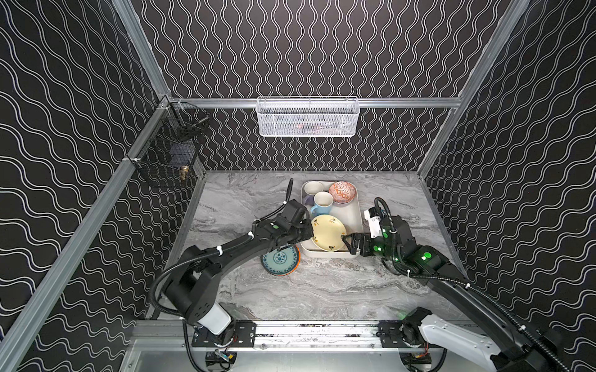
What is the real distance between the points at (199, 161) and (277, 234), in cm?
79.0
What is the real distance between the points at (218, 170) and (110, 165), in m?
0.608
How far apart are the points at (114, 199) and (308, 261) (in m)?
0.663
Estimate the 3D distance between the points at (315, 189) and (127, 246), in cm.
73.3
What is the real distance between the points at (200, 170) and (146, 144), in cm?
45.7
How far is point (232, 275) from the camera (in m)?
0.886
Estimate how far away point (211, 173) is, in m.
1.239
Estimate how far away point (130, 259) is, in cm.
75.1
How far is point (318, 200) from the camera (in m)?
1.020
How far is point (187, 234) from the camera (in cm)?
100.9
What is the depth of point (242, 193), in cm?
114.3
